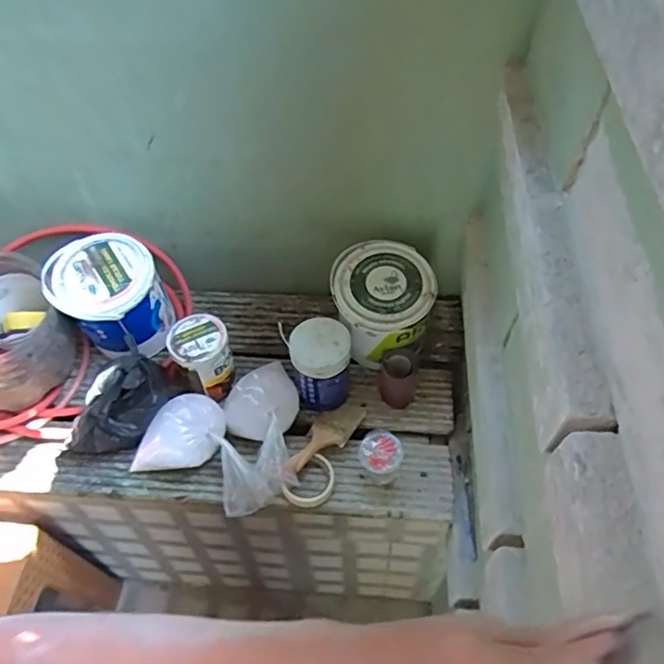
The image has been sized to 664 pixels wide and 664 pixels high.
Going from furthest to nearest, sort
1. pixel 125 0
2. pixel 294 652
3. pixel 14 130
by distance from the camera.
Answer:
pixel 14 130, pixel 125 0, pixel 294 652

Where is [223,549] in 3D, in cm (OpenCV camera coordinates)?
(-22.6, 45.3, 123.7)

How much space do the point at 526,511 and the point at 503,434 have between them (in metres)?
0.127

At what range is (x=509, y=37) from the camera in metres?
0.829

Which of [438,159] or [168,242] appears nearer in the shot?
[438,159]

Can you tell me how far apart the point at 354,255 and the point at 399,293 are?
115 millimetres

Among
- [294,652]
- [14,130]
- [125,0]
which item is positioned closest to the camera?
[294,652]

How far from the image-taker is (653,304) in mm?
461

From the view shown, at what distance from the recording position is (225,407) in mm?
1099

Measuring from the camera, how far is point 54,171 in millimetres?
1176

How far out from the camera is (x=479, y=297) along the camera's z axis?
0.985m

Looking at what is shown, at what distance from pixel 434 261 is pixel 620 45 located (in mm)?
768

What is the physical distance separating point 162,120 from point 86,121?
14.2cm

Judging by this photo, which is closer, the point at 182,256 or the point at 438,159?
the point at 438,159

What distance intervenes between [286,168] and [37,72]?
46.2cm

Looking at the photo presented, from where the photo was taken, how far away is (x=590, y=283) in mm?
587

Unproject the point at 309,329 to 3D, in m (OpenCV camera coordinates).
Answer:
(-0.041, -0.004, 1.090)

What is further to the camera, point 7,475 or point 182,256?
point 182,256

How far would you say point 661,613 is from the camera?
15.86 inches

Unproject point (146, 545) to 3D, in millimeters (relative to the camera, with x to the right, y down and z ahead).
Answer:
(-393, 452, 1257)

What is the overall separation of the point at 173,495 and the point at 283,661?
736 mm

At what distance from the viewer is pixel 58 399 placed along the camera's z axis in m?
1.160

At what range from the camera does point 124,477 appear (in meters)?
1.074
